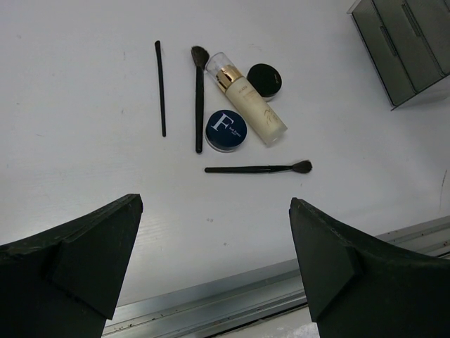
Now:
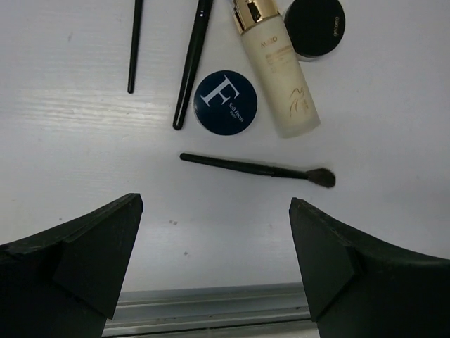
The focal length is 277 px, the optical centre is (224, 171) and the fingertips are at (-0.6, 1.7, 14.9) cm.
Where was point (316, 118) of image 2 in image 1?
[284, 125]
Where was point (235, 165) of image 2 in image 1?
[242, 168]
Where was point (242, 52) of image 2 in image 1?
[228, 101]
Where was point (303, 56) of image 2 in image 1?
[263, 97]
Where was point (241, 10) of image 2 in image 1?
[222, 78]
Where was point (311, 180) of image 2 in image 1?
[295, 169]
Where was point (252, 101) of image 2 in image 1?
[243, 124]
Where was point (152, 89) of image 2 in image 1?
[177, 132]
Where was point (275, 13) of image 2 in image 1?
[241, 75]
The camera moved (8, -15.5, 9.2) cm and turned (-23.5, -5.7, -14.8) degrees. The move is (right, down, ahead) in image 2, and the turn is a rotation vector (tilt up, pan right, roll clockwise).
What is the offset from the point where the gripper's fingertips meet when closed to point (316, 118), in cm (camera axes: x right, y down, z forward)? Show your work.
Same point in image 1: (284, 125)
Lens distortion: small
With the camera's turn undone = (284, 125) rotated by (23.5, 5.7, 14.8) degrees = (354, 15)
Parallax in y = 15 - 118 = -103 px
Pixels from centre = 15 - 171 = -156 px
Depth = (focal length * move down - pixels from centre * move ahead) / parallax = (277 * (-15.5) - (-156) * 9.2) / (-103) = (-4293.5 - (-1435.2)) / (-103) = -2858.3 / (-103) = 27.8 cm
Right of the camera = (x - centre x) * depth / focal length = (316 - 224) * 27.8 / 277 = 9.2 cm
Down from the camera = (y - centre y) * depth / focal length = (118 - 171) * 27.8 / 277 = -5.3 cm
Offset = (right, down, depth) - fingertips = (9.2, -5.3, 27.8) - (-0.6, 1.7, 14.9) = (9.8, -7.0, 12.9) cm
Between the fingers? no
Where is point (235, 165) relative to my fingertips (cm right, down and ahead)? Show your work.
Same point in image 1: (242, 168)
Lens distortion: small
With the camera's turn undone = (242, 168) rotated by (23.5, 5.7, 14.8) degrees = (289, 57)
Parallax in y = 57 - 165 = -108 px
Pixels from centre = 57 - 171 = -114 px
Depth = (focal length * move down - pixels from centre * move ahead) / parallax = (277 * (-15.5) - (-114) * 9.2) / (-108) = (-4293.5 - (-1048.8)) / (-108) = -3244.7 / (-108) = 30.0 cm
Right of the camera = (x - centre x) * depth / focal length = (235 - 224) * 30.0 / 277 = 1.2 cm
Down from the camera = (y - centre y) * depth / focal length = (165 - 171) * 30.0 / 277 = -0.6 cm
Offset = (right, down, depth) - fingertips = (1.2, -0.6, 30.0) - (-0.6, 1.7, 14.9) = (1.8, -2.3, 15.1) cm
Between the fingers? no
